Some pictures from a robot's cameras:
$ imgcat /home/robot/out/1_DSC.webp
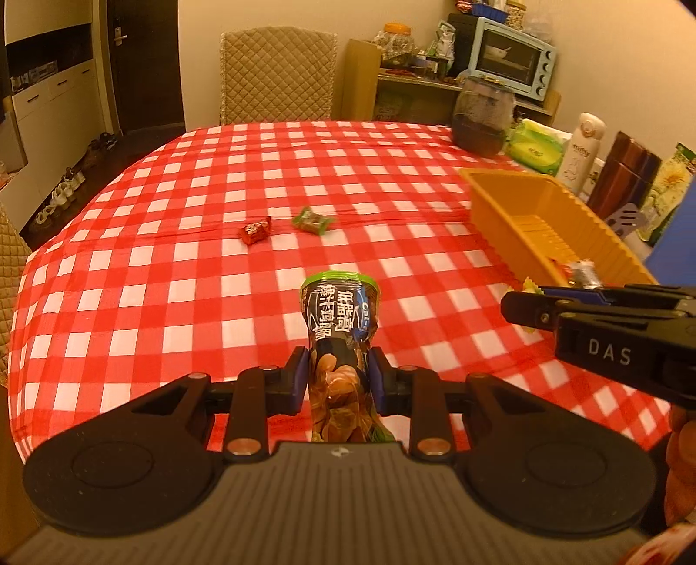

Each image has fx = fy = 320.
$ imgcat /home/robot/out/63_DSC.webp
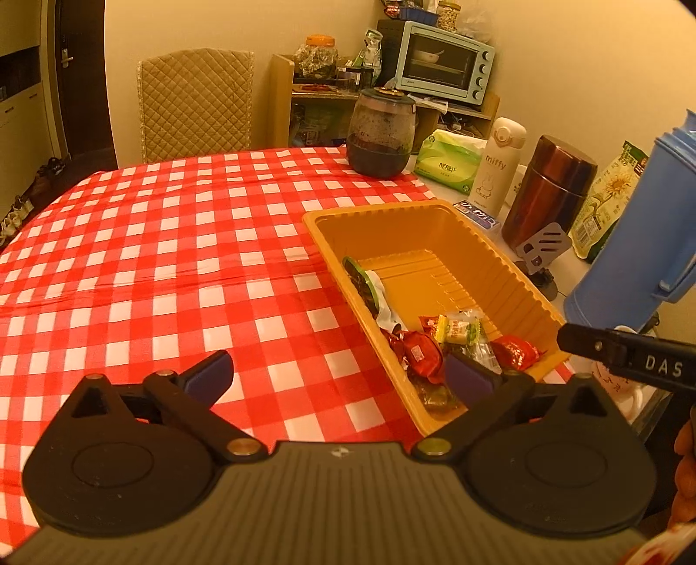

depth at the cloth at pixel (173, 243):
0.390 m
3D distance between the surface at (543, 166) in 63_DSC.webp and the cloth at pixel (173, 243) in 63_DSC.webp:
0.540 m
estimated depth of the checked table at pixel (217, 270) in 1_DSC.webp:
0.310 m
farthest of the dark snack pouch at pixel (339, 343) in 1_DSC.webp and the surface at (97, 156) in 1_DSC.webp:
The surface at (97, 156) in 1_DSC.webp
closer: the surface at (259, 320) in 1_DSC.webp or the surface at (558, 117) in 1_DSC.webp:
The surface at (259, 320) in 1_DSC.webp
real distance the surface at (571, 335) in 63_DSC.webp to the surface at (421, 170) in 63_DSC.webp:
0.511 m
